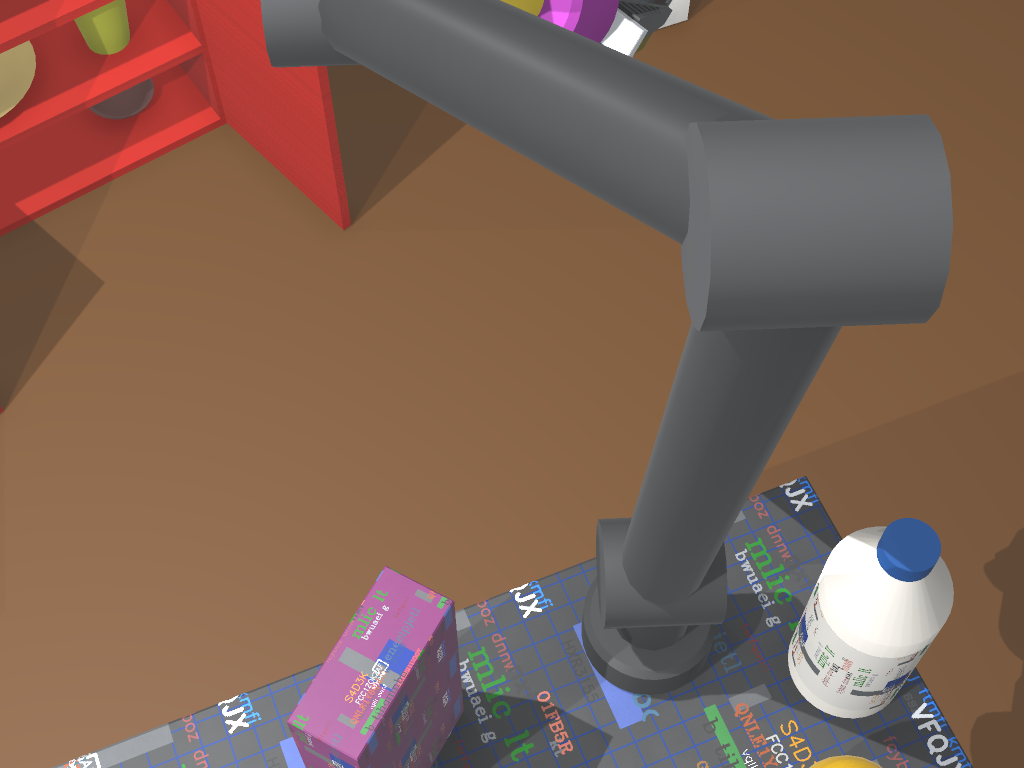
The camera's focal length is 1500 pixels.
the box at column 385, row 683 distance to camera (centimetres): 73
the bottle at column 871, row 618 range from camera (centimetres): 79
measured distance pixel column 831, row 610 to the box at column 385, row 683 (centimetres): 25
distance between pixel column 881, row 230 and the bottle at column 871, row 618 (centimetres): 42
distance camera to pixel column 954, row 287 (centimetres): 206
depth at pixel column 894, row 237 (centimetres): 41
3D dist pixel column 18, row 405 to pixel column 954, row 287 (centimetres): 126
